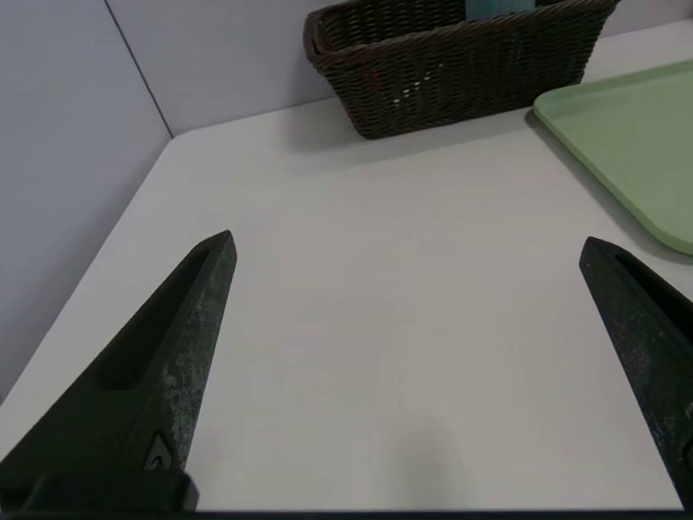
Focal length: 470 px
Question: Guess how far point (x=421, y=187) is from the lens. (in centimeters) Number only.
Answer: 39.1

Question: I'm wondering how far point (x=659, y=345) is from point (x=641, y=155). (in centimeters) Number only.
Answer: 32.3

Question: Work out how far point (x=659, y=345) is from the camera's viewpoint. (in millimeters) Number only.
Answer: 86

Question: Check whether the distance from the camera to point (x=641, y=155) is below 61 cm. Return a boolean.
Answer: True

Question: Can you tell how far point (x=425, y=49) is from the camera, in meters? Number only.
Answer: 0.405

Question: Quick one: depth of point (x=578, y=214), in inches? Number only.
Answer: 12.3

